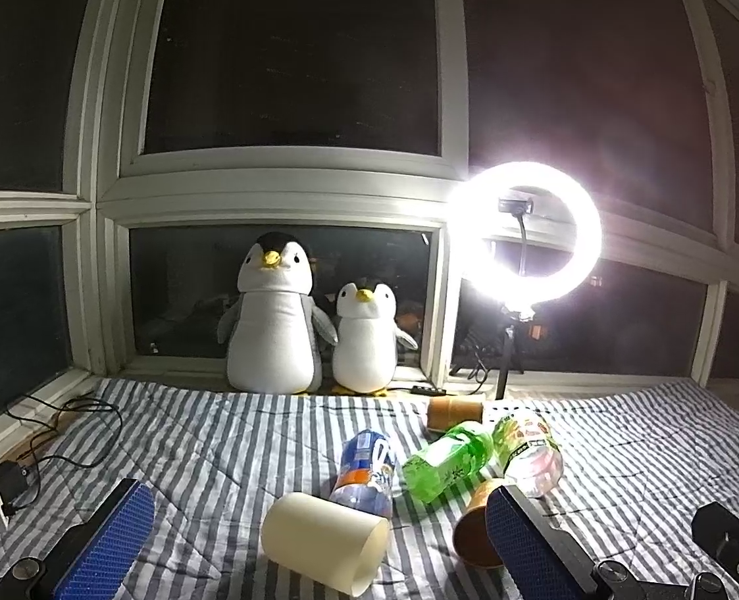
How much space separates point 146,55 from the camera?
2.155 ft

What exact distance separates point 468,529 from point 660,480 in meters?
0.39

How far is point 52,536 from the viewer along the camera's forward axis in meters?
0.27

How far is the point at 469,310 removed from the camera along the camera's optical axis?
0.85 metres

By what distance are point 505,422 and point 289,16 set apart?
0.86 meters

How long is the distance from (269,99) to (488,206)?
475 millimetres

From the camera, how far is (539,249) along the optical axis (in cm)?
77.1

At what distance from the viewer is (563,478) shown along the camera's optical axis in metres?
0.49

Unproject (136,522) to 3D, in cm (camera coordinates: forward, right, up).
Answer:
(8.4, -6.3, -5.9)

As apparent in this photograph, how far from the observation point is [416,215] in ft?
2.52

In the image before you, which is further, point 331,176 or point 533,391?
point 533,391

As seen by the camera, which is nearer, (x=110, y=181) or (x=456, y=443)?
(x=456, y=443)

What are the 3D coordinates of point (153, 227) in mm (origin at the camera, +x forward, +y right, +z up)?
(771, -452, 169)

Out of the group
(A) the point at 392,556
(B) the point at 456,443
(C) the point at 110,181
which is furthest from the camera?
(C) the point at 110,181

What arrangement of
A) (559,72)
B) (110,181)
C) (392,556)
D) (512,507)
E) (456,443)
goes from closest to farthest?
(512,507) < (392,556) < (456,443) < (110,181) < (559,72)

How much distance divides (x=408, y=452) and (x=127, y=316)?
26.26 inches

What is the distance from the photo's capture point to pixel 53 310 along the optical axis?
0.64 m

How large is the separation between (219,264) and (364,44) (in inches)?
22.04

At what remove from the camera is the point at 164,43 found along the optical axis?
675 mm

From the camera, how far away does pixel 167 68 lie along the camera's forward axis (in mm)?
689

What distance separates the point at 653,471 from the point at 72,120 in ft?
4.10

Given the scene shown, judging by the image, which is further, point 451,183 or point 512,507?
point 451,183

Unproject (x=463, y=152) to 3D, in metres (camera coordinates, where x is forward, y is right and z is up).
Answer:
(0.763, 0.192, 0.299)
